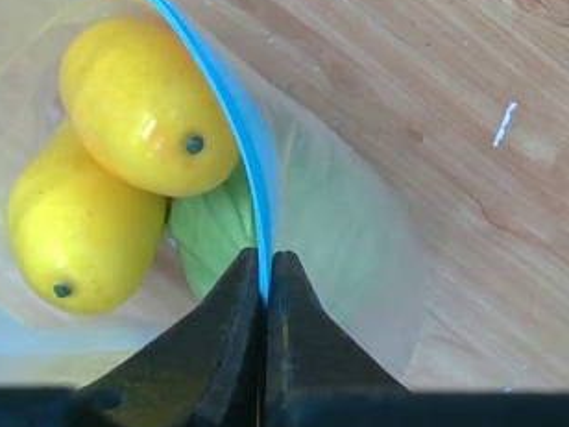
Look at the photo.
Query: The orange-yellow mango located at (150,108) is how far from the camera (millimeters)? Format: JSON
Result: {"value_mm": 225}
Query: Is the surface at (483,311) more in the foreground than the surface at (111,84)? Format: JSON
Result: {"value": false}
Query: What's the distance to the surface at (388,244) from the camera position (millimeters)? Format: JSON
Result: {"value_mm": 372}
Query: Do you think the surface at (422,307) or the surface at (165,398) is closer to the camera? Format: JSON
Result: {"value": "surface at (165,398)"}
